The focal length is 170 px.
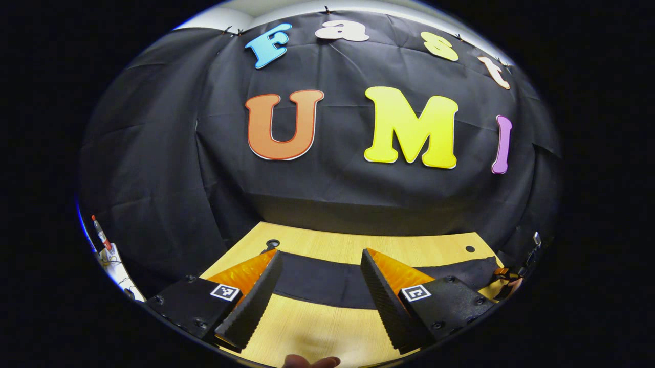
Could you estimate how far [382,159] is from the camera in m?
0.504

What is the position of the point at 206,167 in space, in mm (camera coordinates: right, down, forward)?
(-563, -104, 610)

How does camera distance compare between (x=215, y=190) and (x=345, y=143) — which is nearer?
(x=345, y=143)

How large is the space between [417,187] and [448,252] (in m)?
0.346

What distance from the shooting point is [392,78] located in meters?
0.406

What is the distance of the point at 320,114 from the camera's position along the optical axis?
50.3cm

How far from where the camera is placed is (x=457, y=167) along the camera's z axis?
17.85 inches

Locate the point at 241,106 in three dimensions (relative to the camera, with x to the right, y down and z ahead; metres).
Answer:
(-0.361, -0.389, 0.546)

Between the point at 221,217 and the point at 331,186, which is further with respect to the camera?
the point at 221,217

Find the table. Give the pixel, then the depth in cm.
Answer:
(358, 243), 59.7 cm

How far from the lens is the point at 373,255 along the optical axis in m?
0.126

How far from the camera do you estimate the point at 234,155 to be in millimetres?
589

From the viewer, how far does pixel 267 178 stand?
0.601 meters

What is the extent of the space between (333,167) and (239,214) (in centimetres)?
53.6

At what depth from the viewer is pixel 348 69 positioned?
429 millimetres

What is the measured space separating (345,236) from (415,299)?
61.2cm

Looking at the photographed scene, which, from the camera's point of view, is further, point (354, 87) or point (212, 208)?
point (212, 208)

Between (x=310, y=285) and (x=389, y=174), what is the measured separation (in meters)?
0.458
